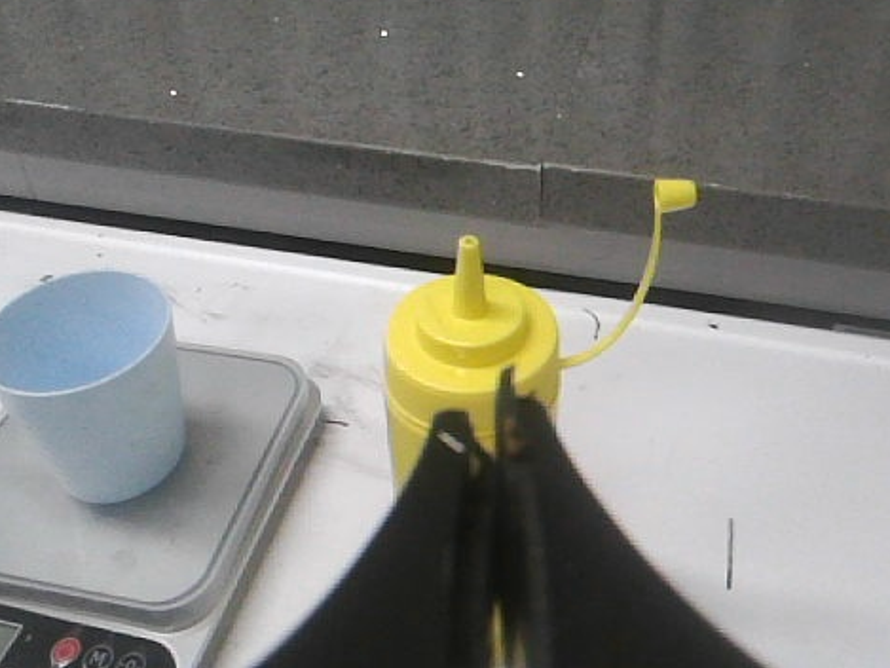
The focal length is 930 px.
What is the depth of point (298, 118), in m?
0.579
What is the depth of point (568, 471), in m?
0.095
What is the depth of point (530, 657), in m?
0.069
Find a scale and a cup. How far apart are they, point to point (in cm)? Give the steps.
Scale: pixel (31, 591), depth ≈ 38.7 cm
Cup: pixel (76, 357), depth ≈ 41.3 cm
Gap in the image plane ≈ 9.2 cm
Depth gap = 41.3 − 38.7 = 2.6 cm
Distance = √(gap in the image plane² + depth gap²) = √(9.2² + 2.6²) = 9.6 cm
